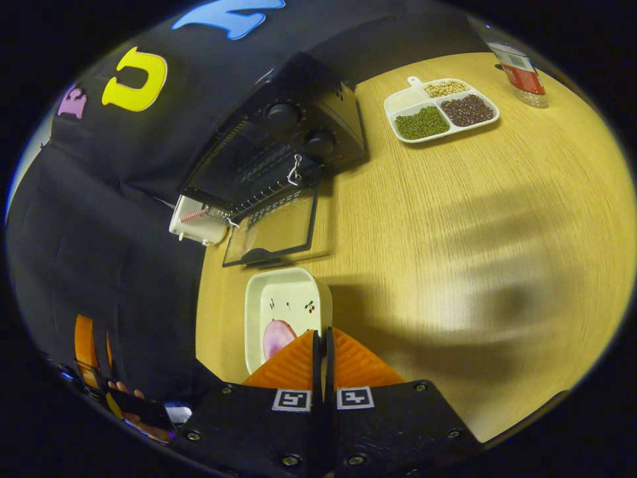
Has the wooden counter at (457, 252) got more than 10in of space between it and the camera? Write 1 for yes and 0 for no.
0
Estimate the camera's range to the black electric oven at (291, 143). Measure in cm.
24.5cm
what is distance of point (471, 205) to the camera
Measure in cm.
16.4cm
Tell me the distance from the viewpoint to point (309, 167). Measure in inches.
11.3in
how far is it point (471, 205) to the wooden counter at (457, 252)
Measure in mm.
55mm
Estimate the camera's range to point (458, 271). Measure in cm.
15.8cm
